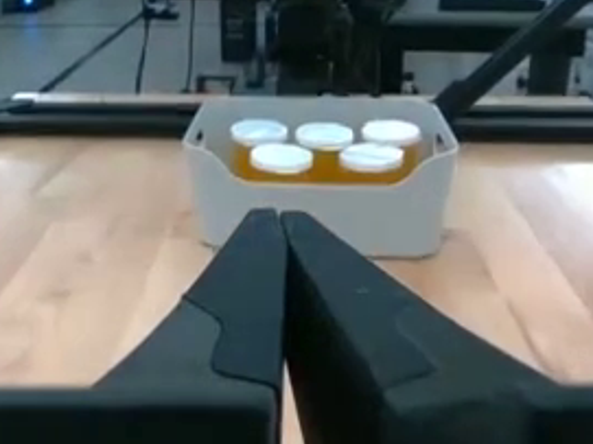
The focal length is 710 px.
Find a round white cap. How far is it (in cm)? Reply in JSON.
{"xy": [278, 158], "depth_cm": 50.7}
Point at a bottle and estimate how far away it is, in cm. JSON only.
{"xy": [322, 136], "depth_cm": 55.0}
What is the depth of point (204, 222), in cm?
51.7
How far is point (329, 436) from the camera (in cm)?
7.5
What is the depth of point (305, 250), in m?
0.09
